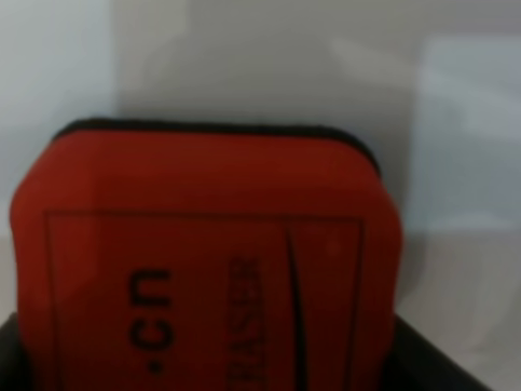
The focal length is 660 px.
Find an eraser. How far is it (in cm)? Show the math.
Pixel: (207, 273)
Endpoints: (16, 277), (396, 277)
Span in the image = 396 - 16 = 380 px
True span ≈ 5.4 cm
Distance = focal length * true span / span in the image = 660 * 5.4 / 380 = 9.4 cm
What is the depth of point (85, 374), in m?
0.100
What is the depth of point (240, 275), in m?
0.094
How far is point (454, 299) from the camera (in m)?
0.120
